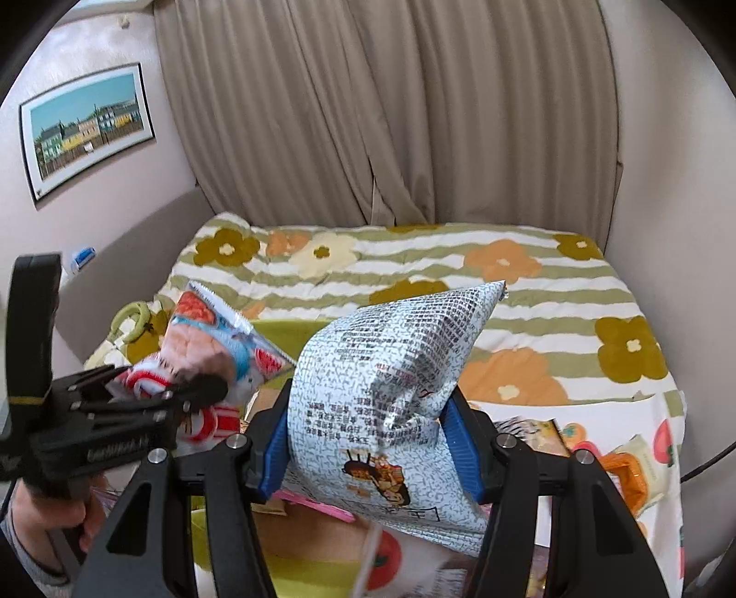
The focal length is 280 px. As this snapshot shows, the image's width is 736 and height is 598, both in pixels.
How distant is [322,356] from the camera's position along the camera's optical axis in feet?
0.320

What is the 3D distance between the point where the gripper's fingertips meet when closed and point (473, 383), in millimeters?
539

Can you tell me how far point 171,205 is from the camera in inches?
43.33

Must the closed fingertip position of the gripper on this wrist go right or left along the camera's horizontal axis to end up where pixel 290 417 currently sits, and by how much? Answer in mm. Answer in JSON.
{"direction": "left", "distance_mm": 28}

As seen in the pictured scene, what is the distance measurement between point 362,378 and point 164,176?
1.629 m

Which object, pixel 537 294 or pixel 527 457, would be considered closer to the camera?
pixel 527 457

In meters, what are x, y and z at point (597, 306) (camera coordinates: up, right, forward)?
(0.026, 0.707, 0.667)

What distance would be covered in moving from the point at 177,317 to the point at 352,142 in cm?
117.7

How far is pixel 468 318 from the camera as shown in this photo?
10.0cm

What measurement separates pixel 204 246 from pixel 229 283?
0.287 meters

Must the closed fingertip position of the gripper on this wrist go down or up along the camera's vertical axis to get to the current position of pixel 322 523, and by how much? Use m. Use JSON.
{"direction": "down", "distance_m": 0.210}

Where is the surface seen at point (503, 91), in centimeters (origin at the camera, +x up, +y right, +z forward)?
(90.0, 54.3, 77.5)

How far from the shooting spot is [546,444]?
9.35 inches

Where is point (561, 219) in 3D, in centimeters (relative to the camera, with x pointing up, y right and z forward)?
(46.5, 93.9, 109.0)

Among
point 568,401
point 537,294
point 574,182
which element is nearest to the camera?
point 568,401

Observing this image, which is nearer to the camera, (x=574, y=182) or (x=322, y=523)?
(x=322, y=523)

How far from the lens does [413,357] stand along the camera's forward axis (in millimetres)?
87

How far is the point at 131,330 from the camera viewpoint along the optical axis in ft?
2.302

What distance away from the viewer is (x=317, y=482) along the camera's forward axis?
0.087 m

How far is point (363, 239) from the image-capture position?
114.4 cm

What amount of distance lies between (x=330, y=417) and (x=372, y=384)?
1.7 cm

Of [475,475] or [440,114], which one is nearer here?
[475,475]

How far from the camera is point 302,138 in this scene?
3.689 feet

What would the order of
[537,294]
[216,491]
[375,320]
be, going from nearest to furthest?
[216,491], [375,320], [537,294]

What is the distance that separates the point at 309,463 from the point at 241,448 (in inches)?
1.00

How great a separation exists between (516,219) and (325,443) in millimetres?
1410

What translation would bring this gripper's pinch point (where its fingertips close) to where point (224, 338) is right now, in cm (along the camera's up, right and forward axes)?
(2.0, -10.3, 5.2)
